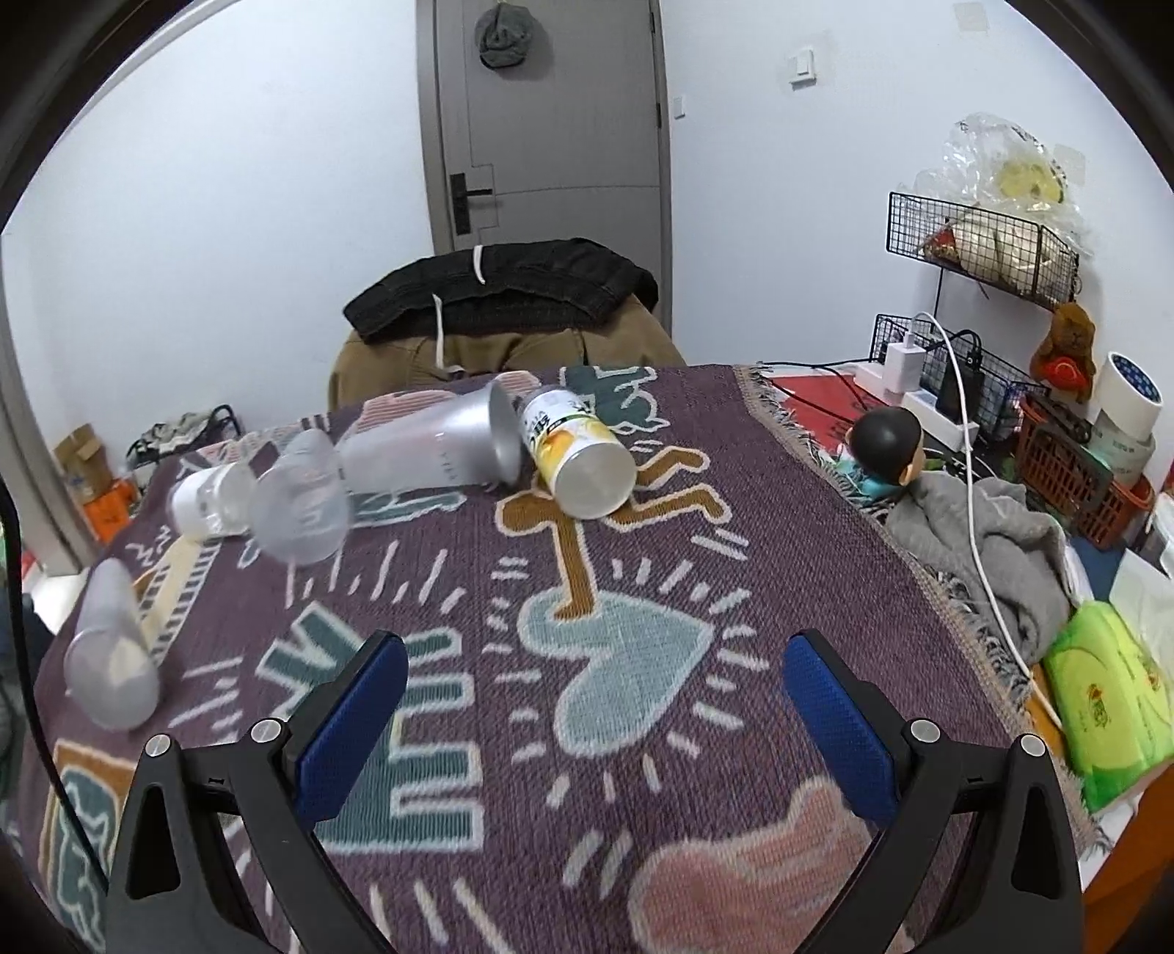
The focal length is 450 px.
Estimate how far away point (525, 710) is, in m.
0.219
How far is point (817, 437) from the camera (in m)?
0.419
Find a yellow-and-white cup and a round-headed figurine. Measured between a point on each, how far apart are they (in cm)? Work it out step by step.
Yellow-and-white cup: pixel (580, 459), depth: about 30.6 cm
Round-headed figurine: pixel (881, 446), depth: about 29.2 cm
Offset in the image plane: about 22.8 cm
Depth offset = 30.6 - 29.2 = 1.4 cm
Straight-line distance = sqrt(offset in the image plane^2 + depth offset^2) = sqrt(22.8^2 + 1.4^2) = 22.8 cm
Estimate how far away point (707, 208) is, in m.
1.211
